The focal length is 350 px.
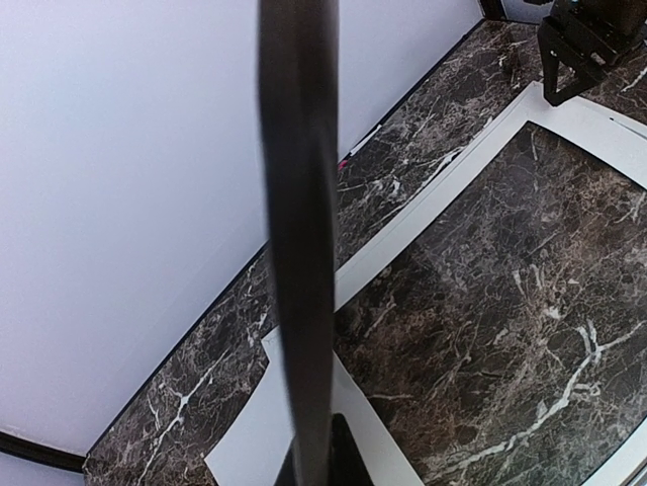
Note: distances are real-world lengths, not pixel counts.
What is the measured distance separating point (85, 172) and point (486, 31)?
1.999 feet

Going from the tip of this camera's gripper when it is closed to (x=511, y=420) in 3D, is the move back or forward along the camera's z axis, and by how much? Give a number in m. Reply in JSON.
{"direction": "forward", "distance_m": 0.109}

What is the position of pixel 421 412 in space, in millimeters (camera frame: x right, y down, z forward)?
(84, 133, 245)

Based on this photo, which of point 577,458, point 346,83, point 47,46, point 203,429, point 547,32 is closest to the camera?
point 577,458

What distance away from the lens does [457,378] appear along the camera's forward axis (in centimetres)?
24.3

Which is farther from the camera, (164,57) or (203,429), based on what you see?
(203,429)

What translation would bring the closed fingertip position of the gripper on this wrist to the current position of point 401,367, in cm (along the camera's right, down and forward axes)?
(7.1, 5.0, 18.3)

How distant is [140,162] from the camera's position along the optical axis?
36.6cm

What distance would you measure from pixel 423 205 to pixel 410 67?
0.268 m

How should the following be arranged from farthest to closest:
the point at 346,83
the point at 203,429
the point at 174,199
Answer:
the point at 346,83 > the point at 174,199 > the point at 203,429

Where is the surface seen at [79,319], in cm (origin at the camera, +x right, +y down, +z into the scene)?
(-33.4, 10.6, 40.5)

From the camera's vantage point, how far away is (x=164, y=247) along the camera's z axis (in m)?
0.427

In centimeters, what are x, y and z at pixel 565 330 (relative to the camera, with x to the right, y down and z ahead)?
(18.8, 6.5, 20.9)

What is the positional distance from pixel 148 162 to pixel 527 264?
1.342 feet

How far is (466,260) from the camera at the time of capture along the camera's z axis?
29.1 cm

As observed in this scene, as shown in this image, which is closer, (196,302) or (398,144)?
(398,144)

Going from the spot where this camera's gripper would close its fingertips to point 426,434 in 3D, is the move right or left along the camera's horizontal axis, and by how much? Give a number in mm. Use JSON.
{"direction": "right", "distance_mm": 84}

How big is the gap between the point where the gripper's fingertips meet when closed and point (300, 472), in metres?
0.032

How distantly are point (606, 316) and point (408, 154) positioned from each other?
28.4cm

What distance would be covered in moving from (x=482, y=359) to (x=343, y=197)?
0.258m

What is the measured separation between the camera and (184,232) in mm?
433

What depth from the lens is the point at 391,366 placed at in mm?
281

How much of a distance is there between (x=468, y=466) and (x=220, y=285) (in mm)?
399

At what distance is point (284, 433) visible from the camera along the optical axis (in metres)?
0.302

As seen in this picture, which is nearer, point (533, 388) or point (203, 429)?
point (533, 388)

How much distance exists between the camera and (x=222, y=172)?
423mm

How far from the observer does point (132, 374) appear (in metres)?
0.487
